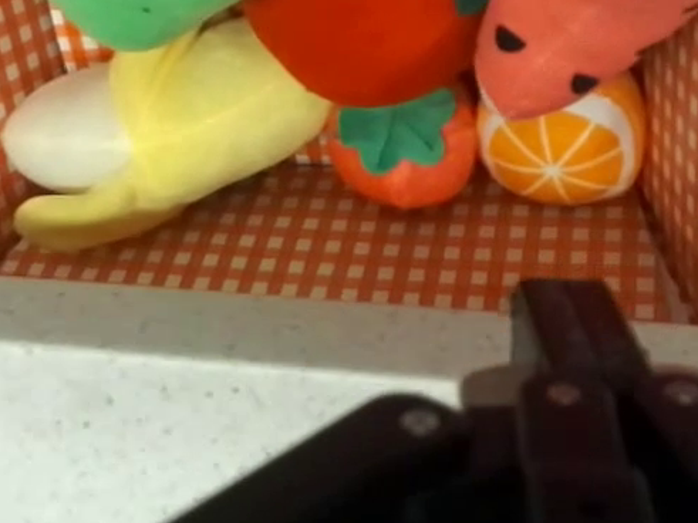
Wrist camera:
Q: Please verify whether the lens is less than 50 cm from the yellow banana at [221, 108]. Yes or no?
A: Yes.
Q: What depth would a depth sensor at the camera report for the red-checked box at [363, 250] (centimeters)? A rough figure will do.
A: 36
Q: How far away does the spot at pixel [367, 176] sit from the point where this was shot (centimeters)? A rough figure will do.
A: 35
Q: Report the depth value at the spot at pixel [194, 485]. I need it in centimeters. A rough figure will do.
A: 29
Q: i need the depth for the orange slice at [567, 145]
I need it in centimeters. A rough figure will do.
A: 33
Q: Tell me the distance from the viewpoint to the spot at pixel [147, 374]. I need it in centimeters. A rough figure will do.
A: 27
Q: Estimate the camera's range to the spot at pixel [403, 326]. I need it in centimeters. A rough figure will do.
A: 27
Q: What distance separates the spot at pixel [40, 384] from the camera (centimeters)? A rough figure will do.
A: 28
